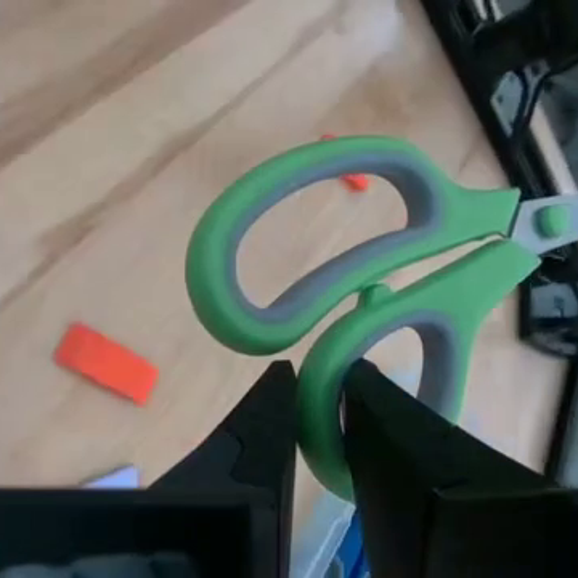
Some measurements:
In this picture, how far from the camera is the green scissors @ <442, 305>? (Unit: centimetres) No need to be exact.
12cm or so.

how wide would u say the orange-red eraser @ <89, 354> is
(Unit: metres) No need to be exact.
Around 0.02m, I'd say.

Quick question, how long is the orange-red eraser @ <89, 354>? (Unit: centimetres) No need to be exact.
It measures roughly 5cm.

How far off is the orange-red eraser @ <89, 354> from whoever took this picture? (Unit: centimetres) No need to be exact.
24cm from the camera.

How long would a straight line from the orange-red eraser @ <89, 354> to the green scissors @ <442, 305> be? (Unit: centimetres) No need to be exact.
My estimate is 18cm.

